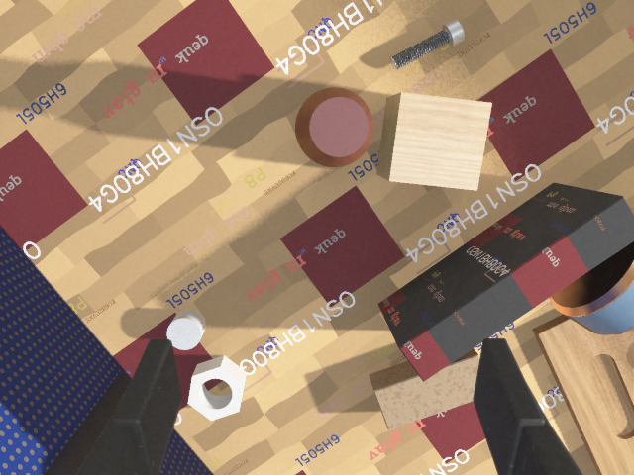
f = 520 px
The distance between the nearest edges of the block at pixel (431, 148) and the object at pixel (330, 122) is 1.7 centimeters.
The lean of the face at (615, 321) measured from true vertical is 49°.
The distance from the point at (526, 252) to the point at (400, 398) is 14.4 centimeters.
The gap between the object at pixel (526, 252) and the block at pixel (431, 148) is 4.4 centimeters.
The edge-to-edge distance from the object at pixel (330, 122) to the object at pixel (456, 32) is 3.9 centimeters.
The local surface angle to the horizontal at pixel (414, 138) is 0°.
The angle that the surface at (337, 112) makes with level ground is 0°.
